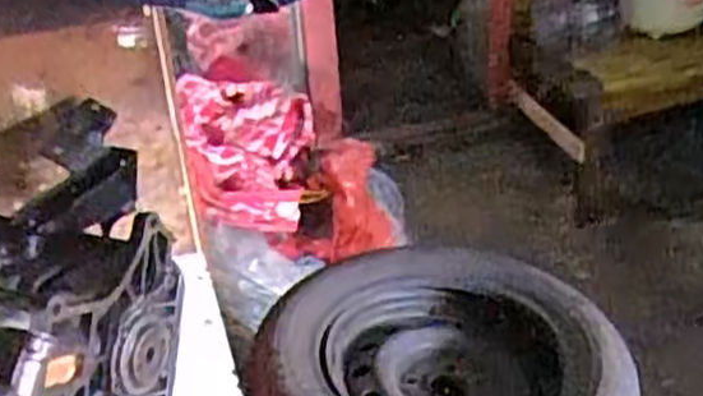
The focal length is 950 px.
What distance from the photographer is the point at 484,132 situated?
7.568 feet

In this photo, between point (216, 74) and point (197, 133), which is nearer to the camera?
point (197, 133)

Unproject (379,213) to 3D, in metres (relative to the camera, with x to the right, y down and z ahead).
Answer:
(0.062, 0.037, 2.182)

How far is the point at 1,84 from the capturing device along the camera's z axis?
3.591 feet

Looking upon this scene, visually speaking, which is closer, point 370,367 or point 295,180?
point 370,367

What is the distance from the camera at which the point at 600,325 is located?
4.447ft

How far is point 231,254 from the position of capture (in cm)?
202.5

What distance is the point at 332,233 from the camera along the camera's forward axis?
2177 millimetres

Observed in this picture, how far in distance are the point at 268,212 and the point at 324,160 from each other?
0.209 meters

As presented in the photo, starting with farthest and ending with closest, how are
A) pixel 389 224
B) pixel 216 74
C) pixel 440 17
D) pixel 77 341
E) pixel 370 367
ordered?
pixel 216 74, pixel 389 224, pixel 440 17, pixel 370 367, pixel 77 341

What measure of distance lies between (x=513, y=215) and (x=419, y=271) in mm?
1029

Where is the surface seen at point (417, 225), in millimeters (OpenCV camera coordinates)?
(155, 65, 2268)

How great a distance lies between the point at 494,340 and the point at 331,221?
2.725 ft

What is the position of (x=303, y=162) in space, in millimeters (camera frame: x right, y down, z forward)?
(-111, -79, 2169)

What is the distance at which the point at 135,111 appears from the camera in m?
1.157

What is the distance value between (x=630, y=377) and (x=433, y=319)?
28.0cm

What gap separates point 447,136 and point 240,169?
581 mm

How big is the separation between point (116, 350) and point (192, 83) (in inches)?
54.77

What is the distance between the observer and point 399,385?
1375 mm

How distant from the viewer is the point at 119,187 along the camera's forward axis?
1.088 meters

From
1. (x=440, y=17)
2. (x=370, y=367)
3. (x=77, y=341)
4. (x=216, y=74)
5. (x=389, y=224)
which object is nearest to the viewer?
(x=77, y=341)

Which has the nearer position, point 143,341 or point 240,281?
point 143,341

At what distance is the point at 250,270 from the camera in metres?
2.047
